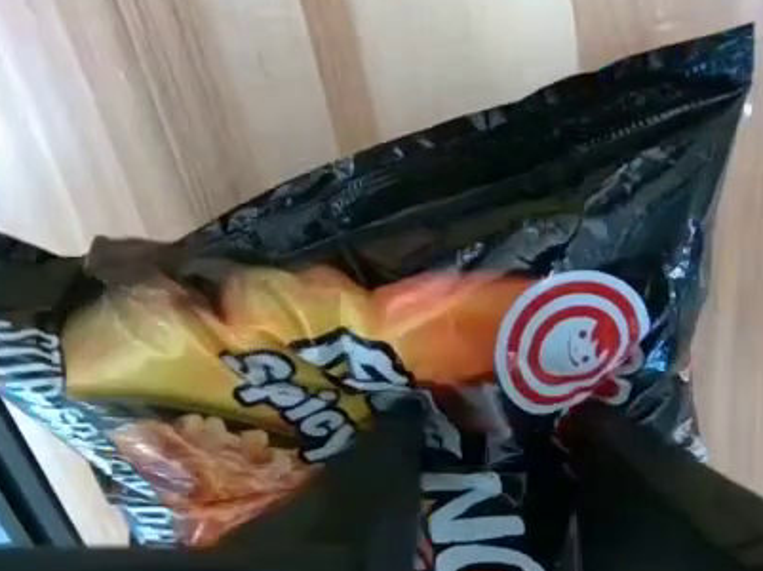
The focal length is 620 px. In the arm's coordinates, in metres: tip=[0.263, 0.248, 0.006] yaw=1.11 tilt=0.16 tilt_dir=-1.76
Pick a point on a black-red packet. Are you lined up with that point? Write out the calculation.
Black-red packet: at (451, 337)
Going straight down, the gripper lands at: (499, 426)
Offset right in the picture ~ -0.006 m
Offset up in the picture ~ 0.026 m
Picture right, in the arm's axes = (cos(yaw), sin(yaw)) = (cos(1.11), sin(1.11)) = (0.445, 0.896)
Picture up, in the arm's axes = (-sin(yaw), cos(yaw)) = (-0.896, 0.445)
Move = offset right * picture right + offset up * picture up = -0.006 * (0.445, 0.896) + 0.026 * (-0.896, 0.445) = (-0.026, 0.006) m
New position = tip + move = (0.263, 0.248) + (-0.026, 0.006) = (0.237, 0.254) m
Length of the move = sqrt((-0.026)**2 + 0.006**2) = 0.027 m
Lined up (within 0.02 m)? 0.027 >= 0.02, so no
